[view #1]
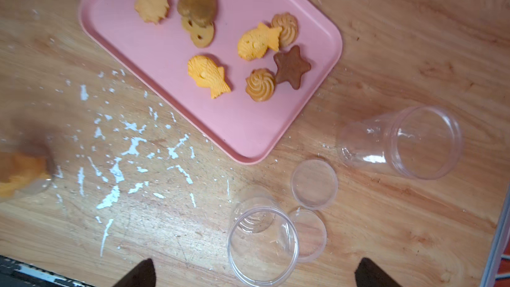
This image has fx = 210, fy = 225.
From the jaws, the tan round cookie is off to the left as seen in the photo.
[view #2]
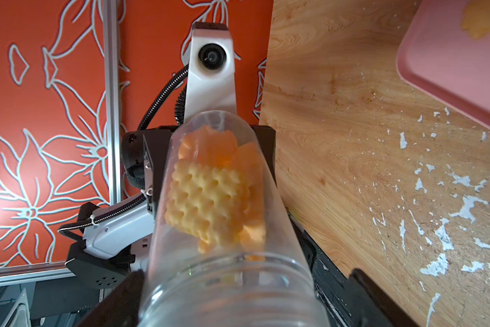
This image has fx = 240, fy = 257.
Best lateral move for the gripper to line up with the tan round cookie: right.
